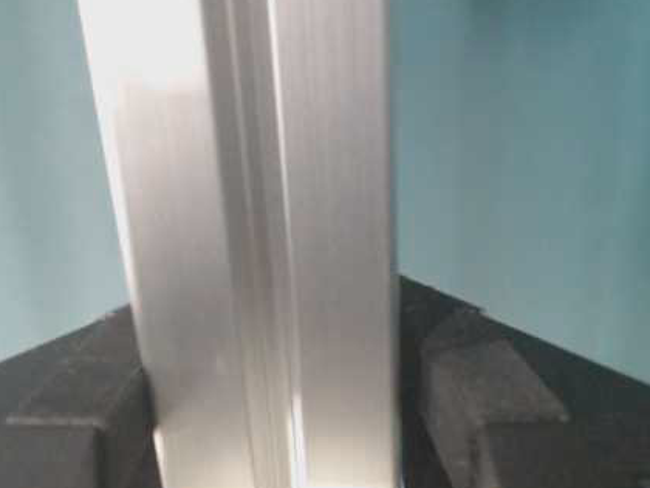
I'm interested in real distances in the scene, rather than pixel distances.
[INFO] the spot at <602, 34> / the spot at <537, 319> distance: 10.7 cm
[INFO] depth to the spot at <537, 319>: 37.2 cm
[INFO] the spot at <536, 222> depth estimate: 35.5 cm
[INFO] the spot at <468, 2> ↔ the spot at <595, 154> distance: 6.7 cm
[INFO] the spot at <536, 222> → the spot at <181, 197> length: 26.6 cm
[INFO] closer to viewer the spot at <181, 197> vs the spot at <602, 34>: the spot at <181, 197>
[INFO] the spot at <604, 234> depth value: 35.1 cm
